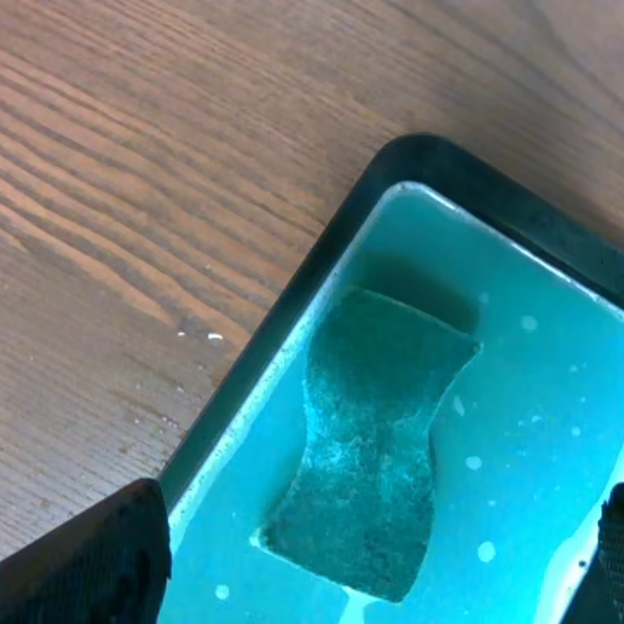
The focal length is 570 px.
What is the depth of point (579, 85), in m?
0.303
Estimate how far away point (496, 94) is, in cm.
29.8
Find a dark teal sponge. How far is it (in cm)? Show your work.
Location: (368, 432)
Edges: (333, 580), (405, 305)
Apparent size = sqrt((405 - 333)^2 + (580 - 305)^2) = 284 px
Real size: about 11.2 cm
Depth = focal length * real size / apparent size = 570 * 11.2 / 284 = 22.5 cm
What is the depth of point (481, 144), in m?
0.292
